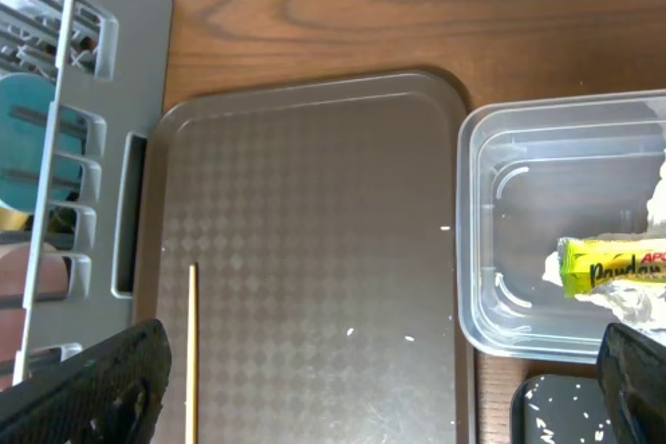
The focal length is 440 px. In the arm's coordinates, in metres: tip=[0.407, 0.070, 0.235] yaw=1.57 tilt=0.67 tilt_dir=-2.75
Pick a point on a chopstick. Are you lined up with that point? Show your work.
Chopstick: at (192, 268)
Spot straight below the gripper: (471, 306)
Error right in the image ≈ -0.249 m
Error up in the image ≈ 0.027 m
Image right, in the arm's axes = (cos(yaw), sin(yaw)) = (cos(1.57), sin(1.57)) = (0.001, 1.000)
Image up, in the arm's axes = (-sin(yaw), cos(yaw)) = (-1.000, 0.001)
Move = error right × image right + error up × image up = -0.249 × (0.001, 1.000) + 0.027 × (-1.000, 0.001) = (-0.027, -0.249) m
Goal = tip + move = (0.407, 0.070) + (-0.027, -0.249) = (0.380, -0.179) m
Distance to move = √((-0.027)² + (-0.249)²) = 0.250 m
Lined up (within 0.02 m)? 0.250 ≥ 0.02, so no
